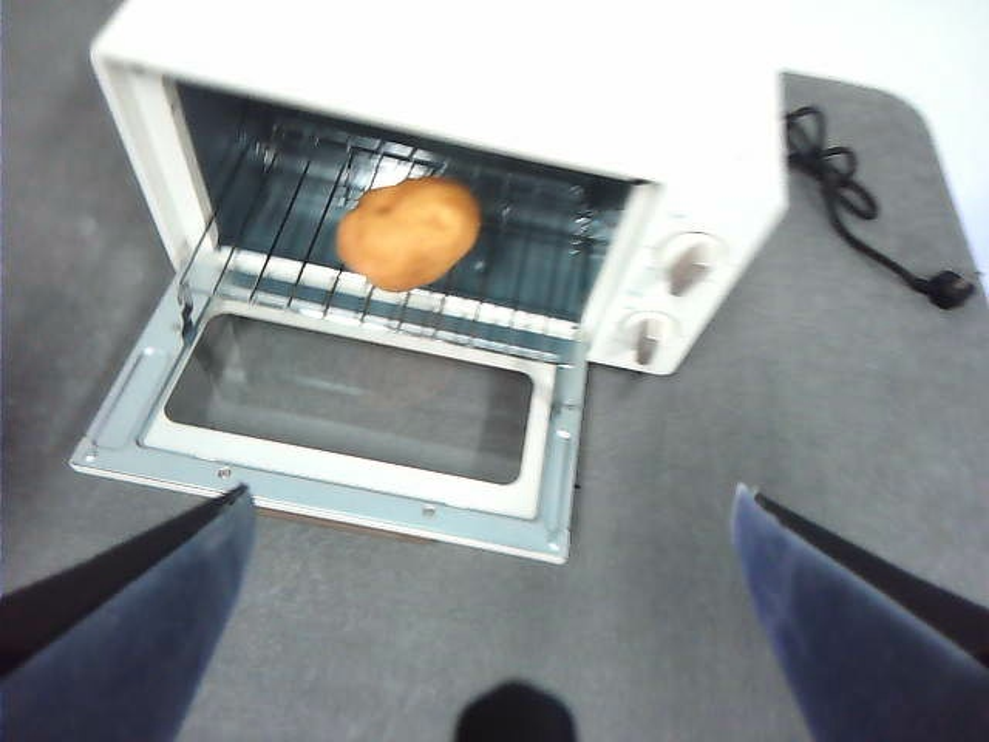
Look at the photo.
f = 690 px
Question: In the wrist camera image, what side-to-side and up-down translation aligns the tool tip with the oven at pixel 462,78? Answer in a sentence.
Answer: Move 2.2 cm to the left and 8.2 cm up.

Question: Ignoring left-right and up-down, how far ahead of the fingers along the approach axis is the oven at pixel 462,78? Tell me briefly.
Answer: 28.3 cm forward.

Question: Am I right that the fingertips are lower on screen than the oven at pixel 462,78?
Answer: Yes.

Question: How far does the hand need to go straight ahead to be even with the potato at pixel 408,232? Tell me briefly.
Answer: Around 29.1 cm to go.

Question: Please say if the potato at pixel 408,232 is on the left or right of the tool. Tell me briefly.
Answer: Confirmed: left.

